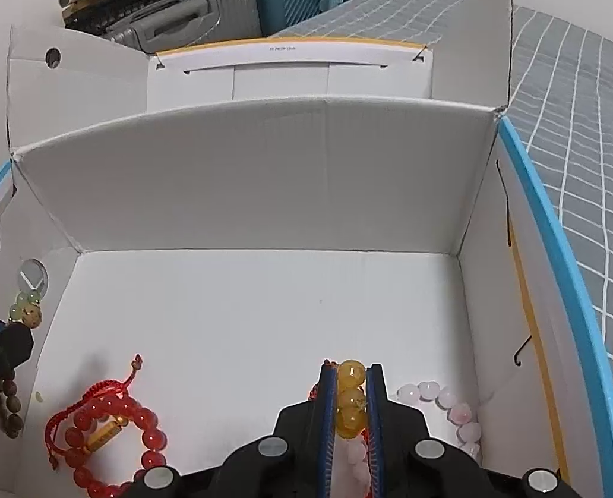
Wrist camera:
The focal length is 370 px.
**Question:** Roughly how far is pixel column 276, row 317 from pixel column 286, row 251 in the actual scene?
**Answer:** 0.055m

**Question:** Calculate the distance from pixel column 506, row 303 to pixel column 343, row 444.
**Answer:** 0.113m

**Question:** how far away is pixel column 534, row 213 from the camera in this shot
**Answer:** 0.124m

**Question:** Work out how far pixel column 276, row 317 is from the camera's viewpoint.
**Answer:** 0.232m

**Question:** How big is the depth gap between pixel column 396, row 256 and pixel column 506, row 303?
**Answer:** 0.101m

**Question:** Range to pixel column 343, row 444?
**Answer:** 0.175m

